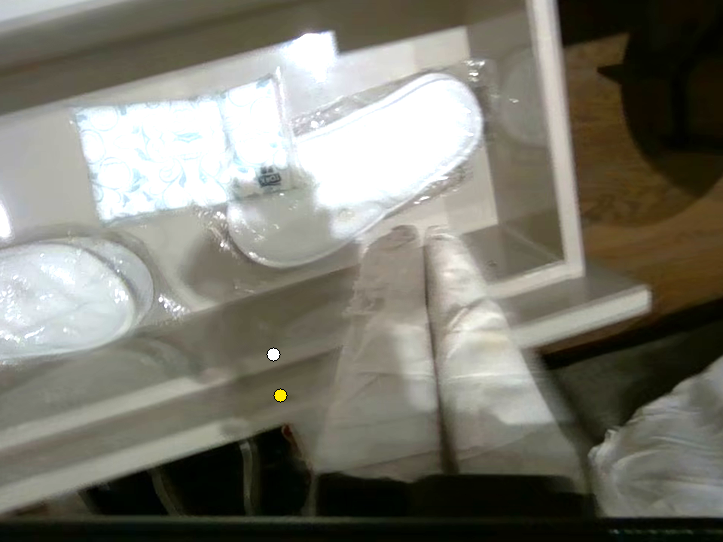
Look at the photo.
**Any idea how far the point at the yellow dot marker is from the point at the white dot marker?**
42 millimetres

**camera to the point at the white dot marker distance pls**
357 millimetres

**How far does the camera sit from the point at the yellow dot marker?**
322 millimetres

